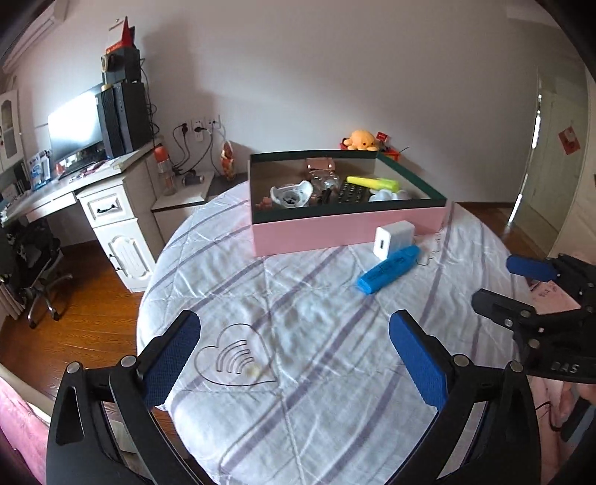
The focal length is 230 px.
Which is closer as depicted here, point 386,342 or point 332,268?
point 386,342

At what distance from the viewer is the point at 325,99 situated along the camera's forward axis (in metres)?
1.146

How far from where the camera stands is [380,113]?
4.034 feet

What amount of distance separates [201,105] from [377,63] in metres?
1.093

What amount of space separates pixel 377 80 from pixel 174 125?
1266mm

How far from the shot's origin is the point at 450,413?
1.53 inches

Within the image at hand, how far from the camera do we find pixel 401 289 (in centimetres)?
22.3

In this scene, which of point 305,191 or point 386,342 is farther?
point 305,191

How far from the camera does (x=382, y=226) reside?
278 mm

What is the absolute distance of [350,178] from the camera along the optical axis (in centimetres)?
37.1

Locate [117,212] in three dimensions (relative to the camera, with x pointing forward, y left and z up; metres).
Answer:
(0.783, 0.766, 0.144)

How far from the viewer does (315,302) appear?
21.5 centimetres

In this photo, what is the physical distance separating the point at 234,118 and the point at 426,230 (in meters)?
1.208

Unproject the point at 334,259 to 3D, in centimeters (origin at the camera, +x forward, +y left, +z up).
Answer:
(26.3, -4.9, -1.6)

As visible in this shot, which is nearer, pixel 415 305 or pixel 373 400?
pixel 373 400

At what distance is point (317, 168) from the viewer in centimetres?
40.7

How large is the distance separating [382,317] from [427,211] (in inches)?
6.83

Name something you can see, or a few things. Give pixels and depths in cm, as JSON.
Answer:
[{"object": "pink box", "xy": [346, 228], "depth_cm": 26.9}, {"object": "yellow highlighter", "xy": [373, 183], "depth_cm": 32.5}, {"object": "white desk", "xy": [101, 202], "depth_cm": 72.7}, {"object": "bedspread", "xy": [298, 373], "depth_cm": 15.7}]
